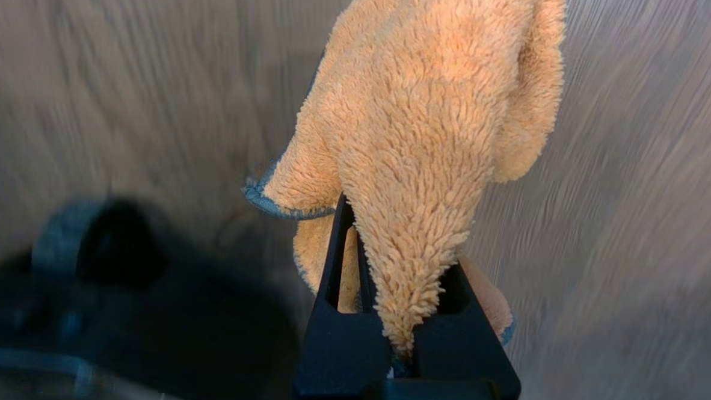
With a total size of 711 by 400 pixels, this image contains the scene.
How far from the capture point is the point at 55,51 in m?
0.389

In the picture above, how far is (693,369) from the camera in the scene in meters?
0.537

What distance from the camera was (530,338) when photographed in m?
0.523

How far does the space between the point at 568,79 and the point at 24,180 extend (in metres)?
0.633

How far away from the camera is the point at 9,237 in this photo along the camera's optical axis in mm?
539

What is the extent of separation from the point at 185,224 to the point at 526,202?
1.368 ft

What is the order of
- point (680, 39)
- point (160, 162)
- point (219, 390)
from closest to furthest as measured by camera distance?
point (680, 39), point (219, 390), point (160, 162)

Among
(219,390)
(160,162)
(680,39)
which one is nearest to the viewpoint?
(680,39)

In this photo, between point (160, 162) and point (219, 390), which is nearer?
point (219, 390)

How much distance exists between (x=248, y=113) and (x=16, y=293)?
10.76 inches

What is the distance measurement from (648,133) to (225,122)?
0.418 metres

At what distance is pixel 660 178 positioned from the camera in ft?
1.236

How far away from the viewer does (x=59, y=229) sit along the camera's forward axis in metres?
0.405

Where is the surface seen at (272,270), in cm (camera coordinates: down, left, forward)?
(9.7, 11.3, 52.6)

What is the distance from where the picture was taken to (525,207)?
16.19 inches

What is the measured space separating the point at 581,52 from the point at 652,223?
21.1 centimetres

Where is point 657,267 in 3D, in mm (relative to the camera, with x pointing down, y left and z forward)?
(78, -349, 437)

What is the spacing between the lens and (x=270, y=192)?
126 mm

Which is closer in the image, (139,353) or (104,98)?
(139,353)

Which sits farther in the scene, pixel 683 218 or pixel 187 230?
pixel 187 230

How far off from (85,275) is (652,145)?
0.585 metres

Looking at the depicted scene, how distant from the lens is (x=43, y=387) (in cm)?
30.9

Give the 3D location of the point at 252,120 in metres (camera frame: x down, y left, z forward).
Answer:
(-0.085, 0.110, 0.412)
